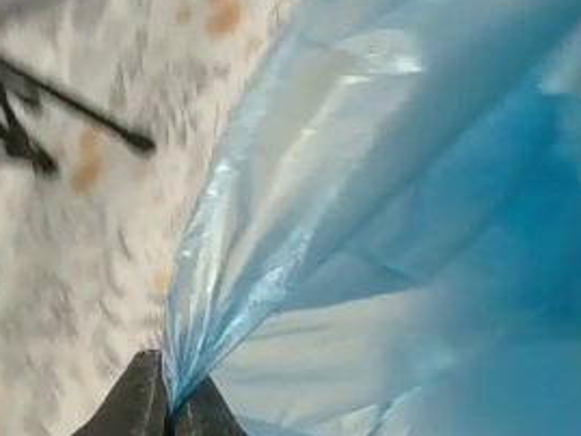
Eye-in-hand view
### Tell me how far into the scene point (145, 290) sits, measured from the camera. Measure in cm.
approximately 64 centimetres

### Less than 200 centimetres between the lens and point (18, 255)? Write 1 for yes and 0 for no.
1

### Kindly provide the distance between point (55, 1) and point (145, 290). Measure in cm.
approximately 44 centimetres

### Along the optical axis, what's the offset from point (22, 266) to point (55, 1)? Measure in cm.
approximately 20 centimetres

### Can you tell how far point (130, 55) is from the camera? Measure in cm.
approximately 80 centimetres

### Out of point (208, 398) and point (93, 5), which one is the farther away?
point (93, 5)

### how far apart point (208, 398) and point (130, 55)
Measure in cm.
approximately 72 centimetres

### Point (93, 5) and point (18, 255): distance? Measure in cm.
approximately 29 centimetres

